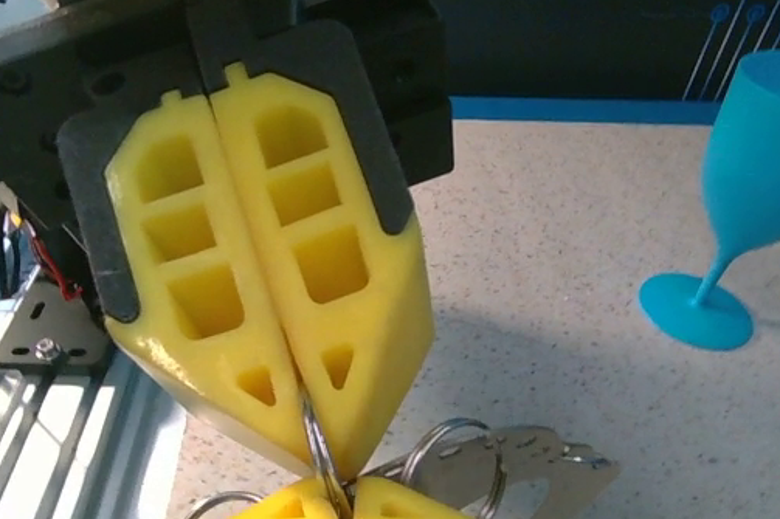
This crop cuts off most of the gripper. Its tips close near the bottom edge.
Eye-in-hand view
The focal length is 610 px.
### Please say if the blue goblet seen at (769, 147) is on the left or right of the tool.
Right.

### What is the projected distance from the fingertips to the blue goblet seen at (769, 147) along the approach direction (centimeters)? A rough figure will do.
24 centimeters.

